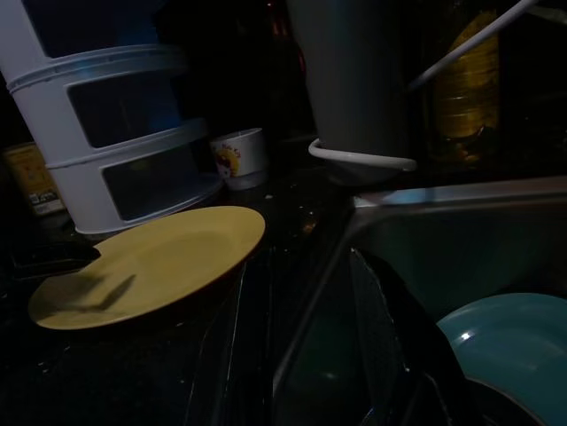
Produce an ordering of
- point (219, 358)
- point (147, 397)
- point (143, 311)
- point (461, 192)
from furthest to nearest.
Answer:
point (461, 192) → point (143, 311) → point (147, 397) → point (219, 358)

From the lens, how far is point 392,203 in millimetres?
443

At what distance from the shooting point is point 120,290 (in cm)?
31.4

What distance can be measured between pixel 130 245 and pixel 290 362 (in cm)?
24.3

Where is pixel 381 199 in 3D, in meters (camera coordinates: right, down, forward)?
(0.127, -0.009, 0.448)

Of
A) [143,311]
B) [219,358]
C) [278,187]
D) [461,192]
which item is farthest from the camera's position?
[278,187]

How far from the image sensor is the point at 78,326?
24.3 cm

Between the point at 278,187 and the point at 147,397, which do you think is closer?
the point at 147,397

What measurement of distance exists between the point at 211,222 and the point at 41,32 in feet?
0.947

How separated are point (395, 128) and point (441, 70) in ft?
0.272

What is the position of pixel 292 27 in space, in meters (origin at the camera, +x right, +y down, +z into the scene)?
(0.016, -0.216, 0.433)

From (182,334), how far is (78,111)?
33.3cm

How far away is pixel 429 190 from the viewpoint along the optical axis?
429 millimetres

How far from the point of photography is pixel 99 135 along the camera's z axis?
47.1 cm

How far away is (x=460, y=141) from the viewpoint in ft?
1.476

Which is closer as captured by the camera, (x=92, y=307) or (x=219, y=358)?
(x=219, y=358)

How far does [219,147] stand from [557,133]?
0.448 m

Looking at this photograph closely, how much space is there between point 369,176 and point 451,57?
0.156 meters

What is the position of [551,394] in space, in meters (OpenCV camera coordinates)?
(0.240, 0.166, 0.313)

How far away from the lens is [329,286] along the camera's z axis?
331mm

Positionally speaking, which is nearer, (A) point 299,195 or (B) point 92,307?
(B) point 92,307

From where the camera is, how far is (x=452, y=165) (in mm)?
445

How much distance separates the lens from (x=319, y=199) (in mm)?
445
